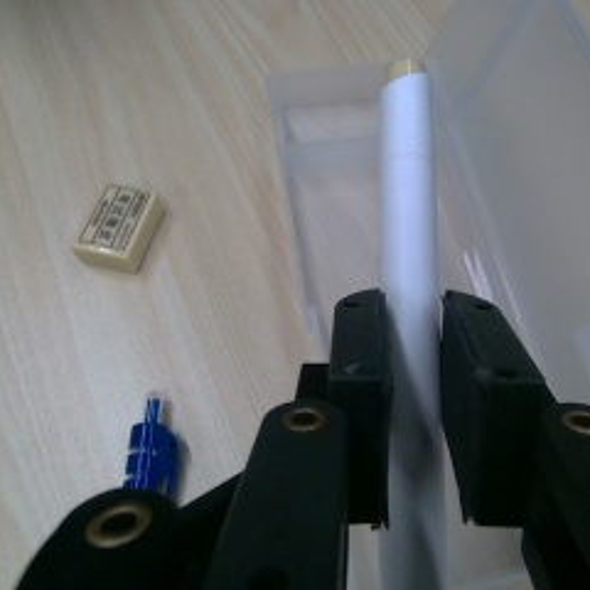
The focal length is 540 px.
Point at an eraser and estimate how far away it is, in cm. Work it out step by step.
Location: (114, 239)
Edges: (101, 267), (136, 190)
Apparent size = sqrt((136 - 101)**2 + (267 - 190)**2) = 85 px
True size ~ 3.3 cm
Depth = focal length * true size / apparent size = 540 * 3.3 / 85 = 21.0 cm
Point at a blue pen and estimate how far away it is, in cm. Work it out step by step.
Location: (151, 470)
Edges: (132, 442), (178, 448)
Apparent size = sqrt((178 - 132)**2 + (448 - 442)**2) = 46 px
True size ~ 1.4 cm
Depth = focal length * true size / apparent size = 540 * 1.4 / 46 = 16.4 cm
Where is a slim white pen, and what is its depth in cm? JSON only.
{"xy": [414, 534], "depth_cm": 8.5}
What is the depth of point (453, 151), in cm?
22.9
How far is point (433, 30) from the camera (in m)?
0.286
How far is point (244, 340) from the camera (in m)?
0.199
